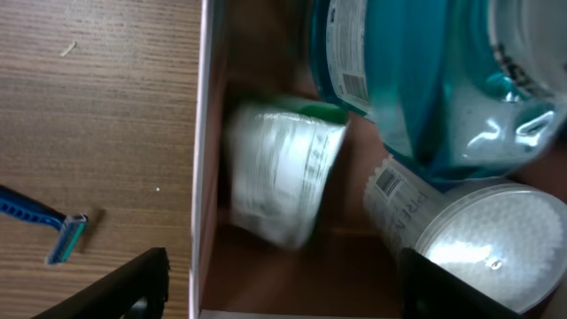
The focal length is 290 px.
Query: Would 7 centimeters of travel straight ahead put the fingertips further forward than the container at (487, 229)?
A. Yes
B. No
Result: A. Yes
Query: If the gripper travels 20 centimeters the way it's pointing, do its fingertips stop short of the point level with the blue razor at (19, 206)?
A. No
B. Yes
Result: A. No
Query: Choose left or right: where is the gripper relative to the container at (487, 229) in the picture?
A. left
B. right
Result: A. left
